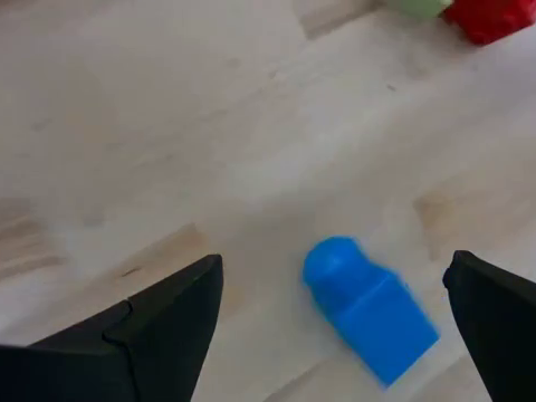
Give the up/down error between the gripper's forward axis and the blue block @ (x=366, y=303), measured in the wrist camera view. [mm] Format: JSON Use signs: + is up. -> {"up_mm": -29}
How far is the red block @ (x=490, y=18) from the end of the gripper fingers? [mm] Format: JSON -> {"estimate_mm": 135}
The blue block @ (x=366, y=303) — left of the gripper or not? Format: JSON -> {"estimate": false}
fingertips to the blue block @ (x=366, y=303), forward component along the approach axis only? [mm] Format: JSON -> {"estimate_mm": 23}
